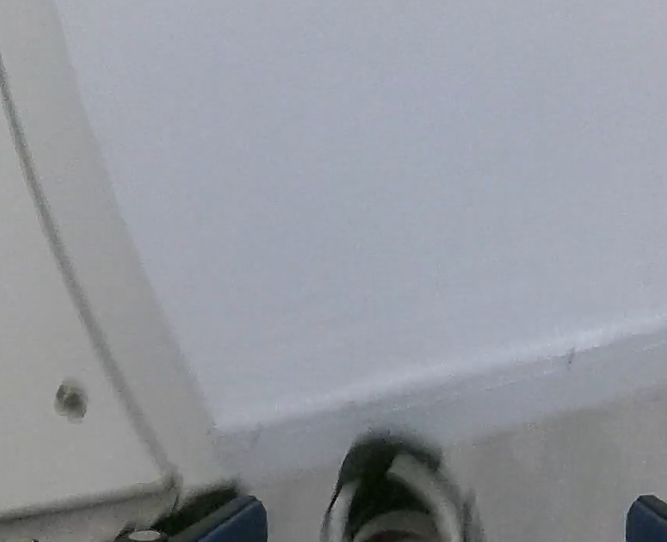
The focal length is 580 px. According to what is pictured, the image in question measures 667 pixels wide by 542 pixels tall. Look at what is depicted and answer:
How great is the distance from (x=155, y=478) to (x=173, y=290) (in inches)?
8.51

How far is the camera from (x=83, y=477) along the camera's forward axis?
600mm

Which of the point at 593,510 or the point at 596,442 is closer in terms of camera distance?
the point at 593,510

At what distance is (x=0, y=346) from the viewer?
1.850ft

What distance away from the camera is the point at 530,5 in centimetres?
38.1

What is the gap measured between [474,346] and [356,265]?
119 mm

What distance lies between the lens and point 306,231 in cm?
46.9

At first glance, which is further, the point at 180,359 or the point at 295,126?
the point at 180,359

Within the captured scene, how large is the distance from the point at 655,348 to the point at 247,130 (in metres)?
0.380

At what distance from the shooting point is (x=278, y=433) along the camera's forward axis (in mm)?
521

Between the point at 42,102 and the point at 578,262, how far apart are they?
0.487 meters

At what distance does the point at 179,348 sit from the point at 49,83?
0.275m

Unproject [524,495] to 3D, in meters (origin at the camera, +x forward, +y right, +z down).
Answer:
(0.386, 0.137, 0.164)

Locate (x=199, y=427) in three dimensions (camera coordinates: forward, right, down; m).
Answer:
(0.536, -0.133, 0.145)

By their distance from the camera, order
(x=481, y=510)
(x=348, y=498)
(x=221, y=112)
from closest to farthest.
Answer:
(x=348, y=498)
(x=481, y=510)
(x=221, y=112)

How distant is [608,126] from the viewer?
1.296 feet

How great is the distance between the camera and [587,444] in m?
0.410

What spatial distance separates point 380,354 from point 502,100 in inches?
9.12

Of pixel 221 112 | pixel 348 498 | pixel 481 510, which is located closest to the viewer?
pixel 348 498

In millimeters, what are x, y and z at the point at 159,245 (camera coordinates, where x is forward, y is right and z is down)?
(498, -154, -25)

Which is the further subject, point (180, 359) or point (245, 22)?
point (180, 359)

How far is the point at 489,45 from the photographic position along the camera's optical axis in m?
0.397

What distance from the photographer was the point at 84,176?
0.480 m
